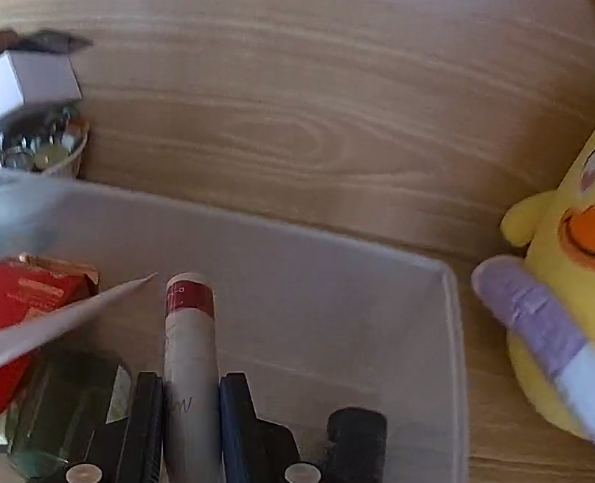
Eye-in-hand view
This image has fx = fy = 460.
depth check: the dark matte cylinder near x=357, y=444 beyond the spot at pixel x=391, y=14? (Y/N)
N
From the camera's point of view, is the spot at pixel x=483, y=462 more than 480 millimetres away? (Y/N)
N
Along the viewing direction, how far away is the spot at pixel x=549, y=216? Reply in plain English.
Looks like 224 millimetres.
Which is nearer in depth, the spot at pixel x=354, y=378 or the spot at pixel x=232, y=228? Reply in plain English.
That would be the spot at pixel x=232, y=228.
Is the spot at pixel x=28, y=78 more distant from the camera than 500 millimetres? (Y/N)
N
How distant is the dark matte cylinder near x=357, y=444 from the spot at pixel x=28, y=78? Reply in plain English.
254 millimetres
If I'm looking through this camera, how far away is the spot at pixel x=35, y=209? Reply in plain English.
Estimated at 200 millimetres.
